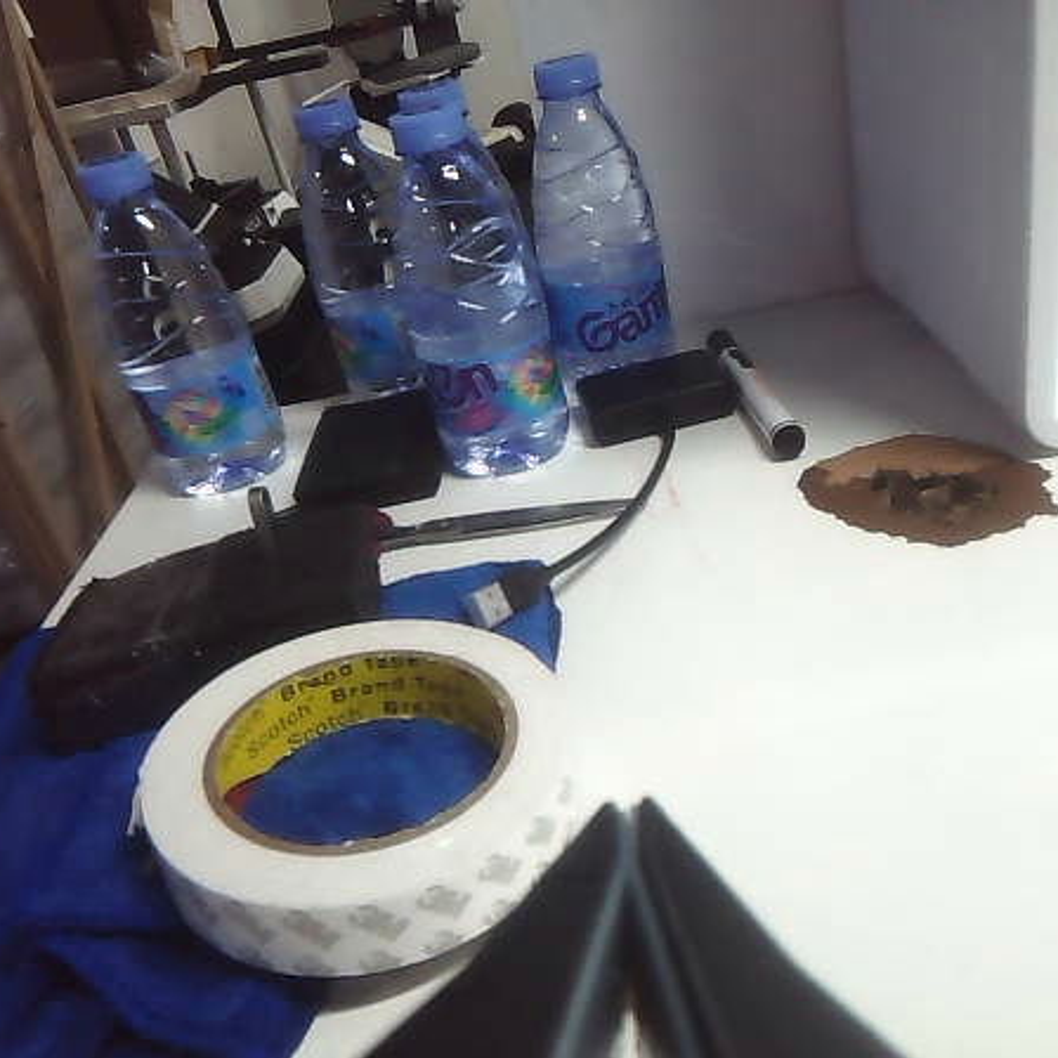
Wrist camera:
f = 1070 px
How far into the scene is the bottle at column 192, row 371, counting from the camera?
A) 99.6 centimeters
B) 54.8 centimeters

B

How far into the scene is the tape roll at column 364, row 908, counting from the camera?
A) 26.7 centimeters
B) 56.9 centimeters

A

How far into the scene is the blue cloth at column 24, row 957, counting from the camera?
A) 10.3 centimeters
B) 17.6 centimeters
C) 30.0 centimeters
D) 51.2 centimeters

C

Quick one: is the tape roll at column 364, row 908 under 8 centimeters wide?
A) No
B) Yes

A

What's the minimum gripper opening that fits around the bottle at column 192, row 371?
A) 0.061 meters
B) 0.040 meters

A

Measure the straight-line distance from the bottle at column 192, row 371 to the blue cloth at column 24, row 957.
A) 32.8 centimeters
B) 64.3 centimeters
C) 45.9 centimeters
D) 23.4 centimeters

A

